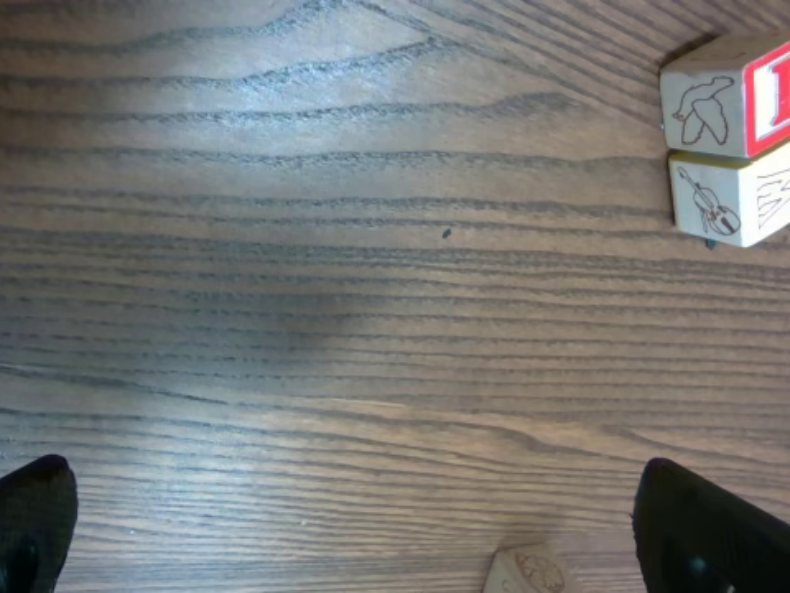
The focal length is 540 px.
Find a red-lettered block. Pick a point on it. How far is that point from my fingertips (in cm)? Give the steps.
Where the fingertips would meet: pixel (343, 487), depth ~ 9.5 cm
Red-lettered block: pixel (738, 88), depth ~ 15.9 cm
Forward = object depth - fingertip depth = 15.9 - 9.5 = 6.4 cm
Right of the fingertips ~ 11.8 cm
Down from the fingertips ~ -9.7 cm
Distance = sqrt(forward**2 + right**2 + down**2) = sqrt(6.4**2 + 11.8**2 + (-9.7)**2) = 16.6 cm
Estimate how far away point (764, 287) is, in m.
0.243
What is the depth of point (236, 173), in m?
0.151
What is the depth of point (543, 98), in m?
0.173
